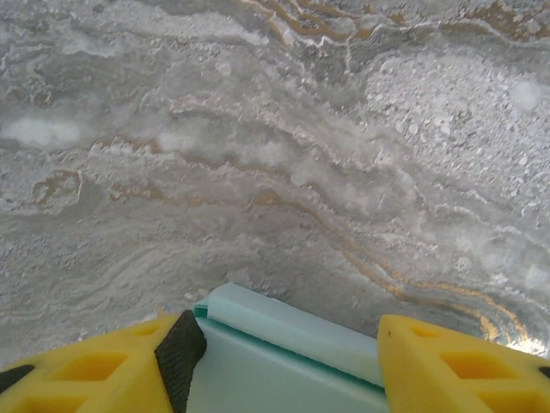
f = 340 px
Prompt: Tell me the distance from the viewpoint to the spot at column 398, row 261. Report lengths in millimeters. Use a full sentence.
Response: The spot at column 398, row 261 appears at a camera distance of 135 mm.

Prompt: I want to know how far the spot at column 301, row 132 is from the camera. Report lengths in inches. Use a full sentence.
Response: The range from the camera to the spot at column 301, row 132 is 5.4 in.

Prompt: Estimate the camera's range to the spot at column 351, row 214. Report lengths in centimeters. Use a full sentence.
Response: Seen from the camera, the spot at column 351, row 214 lies at a depth of 13.6 cm.

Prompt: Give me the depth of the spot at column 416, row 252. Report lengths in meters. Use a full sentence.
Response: In this image, the depth of the spot at column 416, row 252 is roughly 0.135 m.

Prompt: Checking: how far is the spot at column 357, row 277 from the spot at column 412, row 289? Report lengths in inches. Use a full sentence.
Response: The direct distance between the spot at column 357, row 277 and the spot at column 412, row 289 works out to 0.9 in.

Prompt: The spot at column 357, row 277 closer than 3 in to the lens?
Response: No

